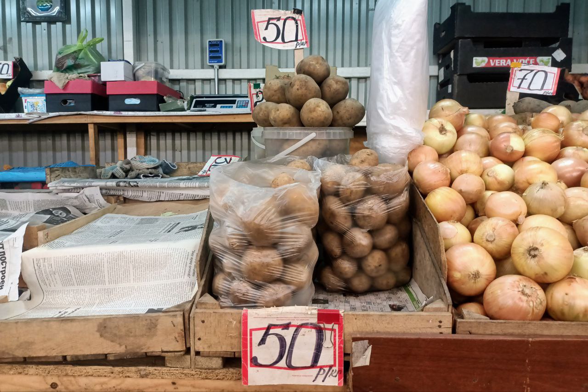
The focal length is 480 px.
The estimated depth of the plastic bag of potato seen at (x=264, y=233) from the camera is 66.7 cm.
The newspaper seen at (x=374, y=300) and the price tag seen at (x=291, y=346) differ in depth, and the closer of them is the price tag.
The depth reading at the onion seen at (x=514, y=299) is 64.0 cm.
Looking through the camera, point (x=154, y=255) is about 80.3 cm away.
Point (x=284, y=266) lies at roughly 67.7 cm from the camera.
